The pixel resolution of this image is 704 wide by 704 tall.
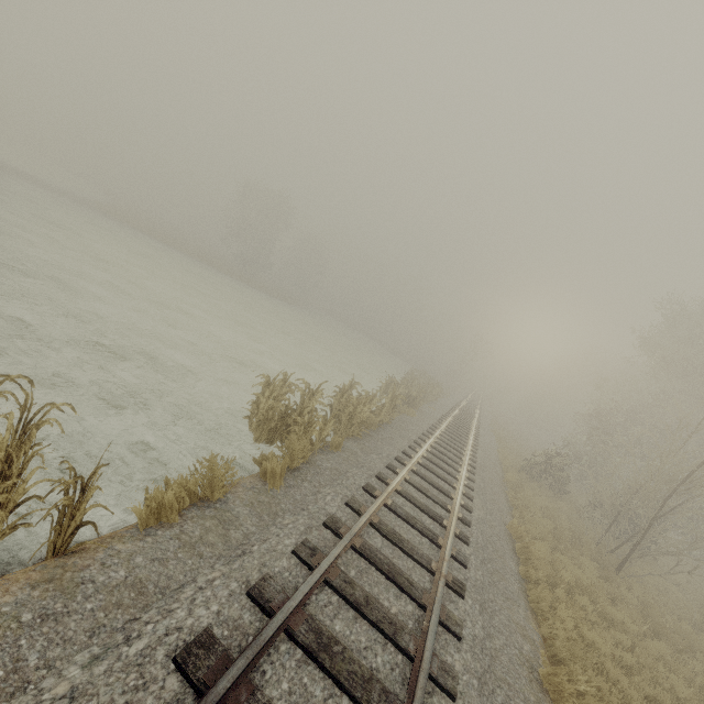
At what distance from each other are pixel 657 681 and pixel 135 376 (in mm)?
13621

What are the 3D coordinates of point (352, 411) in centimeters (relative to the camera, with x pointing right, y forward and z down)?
(2, 1100, 187)

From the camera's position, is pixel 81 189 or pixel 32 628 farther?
pixel 81 189

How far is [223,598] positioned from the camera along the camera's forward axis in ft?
12.2

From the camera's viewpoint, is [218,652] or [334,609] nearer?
[218,652]

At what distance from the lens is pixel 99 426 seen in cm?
662

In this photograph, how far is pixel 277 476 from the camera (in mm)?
6070

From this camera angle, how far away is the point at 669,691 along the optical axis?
7398 millimetres

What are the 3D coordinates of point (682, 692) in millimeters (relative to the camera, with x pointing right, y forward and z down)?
(6915, 7363, 7122)

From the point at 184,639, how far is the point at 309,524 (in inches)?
102

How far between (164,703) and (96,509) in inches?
126

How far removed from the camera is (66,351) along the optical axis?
837 centimetres

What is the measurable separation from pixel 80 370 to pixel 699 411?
1158 inches

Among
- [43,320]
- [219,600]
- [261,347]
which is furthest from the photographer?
[261,347]

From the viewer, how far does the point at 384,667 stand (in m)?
3.96

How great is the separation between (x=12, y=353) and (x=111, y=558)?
238 inches

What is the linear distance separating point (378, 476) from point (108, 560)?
19.2 feet

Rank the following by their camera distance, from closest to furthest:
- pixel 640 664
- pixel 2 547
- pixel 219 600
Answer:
pixel 219 600 → pixel 2 547 → pixel 640 664

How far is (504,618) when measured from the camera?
623cm

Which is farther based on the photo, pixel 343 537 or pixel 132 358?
pixel 132 358

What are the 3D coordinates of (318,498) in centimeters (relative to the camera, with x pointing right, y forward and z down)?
(-62, 654, 273)

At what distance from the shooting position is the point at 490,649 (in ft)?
17.4
